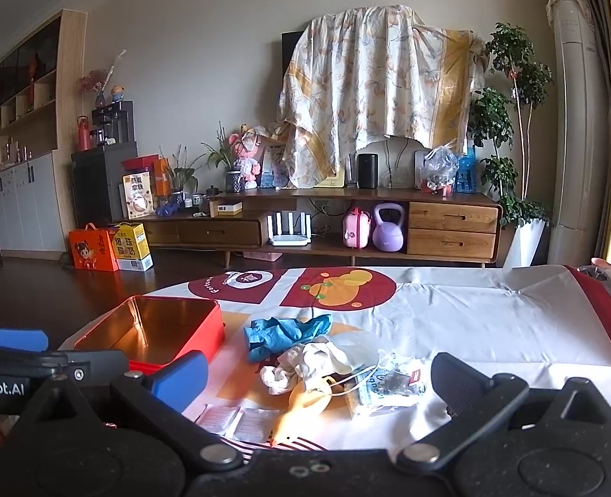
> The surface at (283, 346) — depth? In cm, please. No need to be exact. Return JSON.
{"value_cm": 47}
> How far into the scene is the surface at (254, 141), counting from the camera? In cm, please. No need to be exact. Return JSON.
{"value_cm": 213}
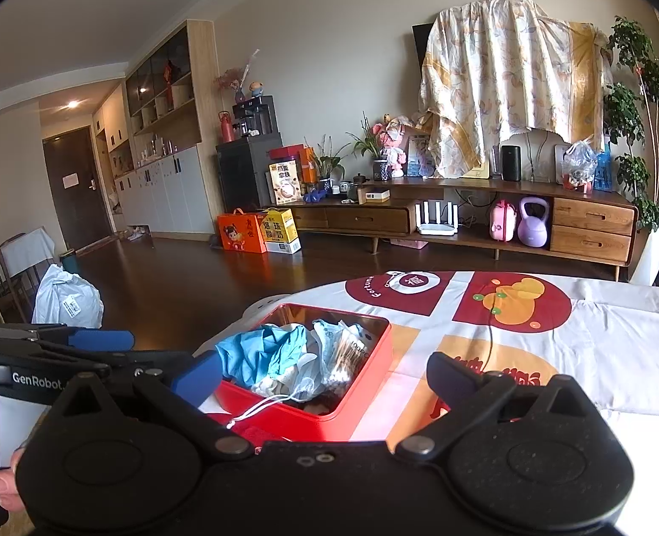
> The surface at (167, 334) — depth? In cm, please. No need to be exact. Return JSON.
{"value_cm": 156}
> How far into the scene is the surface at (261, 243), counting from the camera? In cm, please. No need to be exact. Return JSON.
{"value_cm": 239}
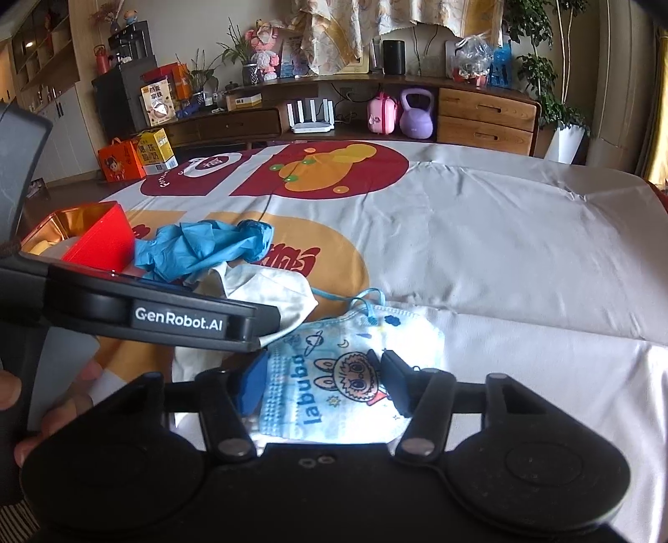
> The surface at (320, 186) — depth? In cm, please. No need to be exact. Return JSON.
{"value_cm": 37}
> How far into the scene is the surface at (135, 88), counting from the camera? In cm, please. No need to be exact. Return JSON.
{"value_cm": 160}
